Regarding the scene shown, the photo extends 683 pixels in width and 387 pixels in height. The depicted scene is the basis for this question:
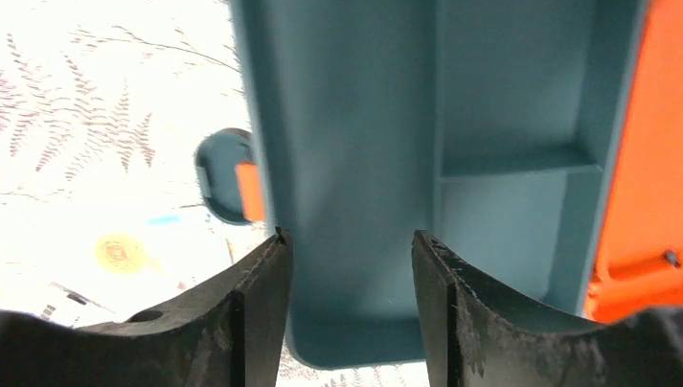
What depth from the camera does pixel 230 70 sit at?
284mm

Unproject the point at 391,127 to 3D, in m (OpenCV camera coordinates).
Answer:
(0.022, -0.029, 0.185)

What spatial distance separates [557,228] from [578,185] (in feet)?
0.10

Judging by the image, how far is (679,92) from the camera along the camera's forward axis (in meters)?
0.22

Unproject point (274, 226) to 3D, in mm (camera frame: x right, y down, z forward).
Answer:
(-30, 15, 188)

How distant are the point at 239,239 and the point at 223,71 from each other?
0.13 meters

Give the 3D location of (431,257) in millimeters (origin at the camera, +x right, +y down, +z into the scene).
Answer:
(24, 17, 111)

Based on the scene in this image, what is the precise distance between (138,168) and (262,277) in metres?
0.25

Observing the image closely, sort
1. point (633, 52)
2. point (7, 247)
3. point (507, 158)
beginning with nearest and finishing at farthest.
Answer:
1. point (633, 52)
2. point (507, 158)
3. point (7, 247)

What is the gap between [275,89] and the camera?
0.17 m

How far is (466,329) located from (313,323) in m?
0.16

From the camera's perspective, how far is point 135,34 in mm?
273

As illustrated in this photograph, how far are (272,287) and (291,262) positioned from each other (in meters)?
0.03

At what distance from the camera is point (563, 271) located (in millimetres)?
221

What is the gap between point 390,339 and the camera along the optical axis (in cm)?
23.1

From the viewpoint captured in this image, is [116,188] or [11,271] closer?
[116,188]

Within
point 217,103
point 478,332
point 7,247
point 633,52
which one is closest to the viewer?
point 478,332

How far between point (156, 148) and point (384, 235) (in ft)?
0.63

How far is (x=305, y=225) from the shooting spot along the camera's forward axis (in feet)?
0.66

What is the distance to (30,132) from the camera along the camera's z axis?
30.0 cm

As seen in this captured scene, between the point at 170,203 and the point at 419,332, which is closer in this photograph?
the point at 419,332

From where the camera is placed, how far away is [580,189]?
20.1cm

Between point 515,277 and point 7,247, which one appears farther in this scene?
point 7,247
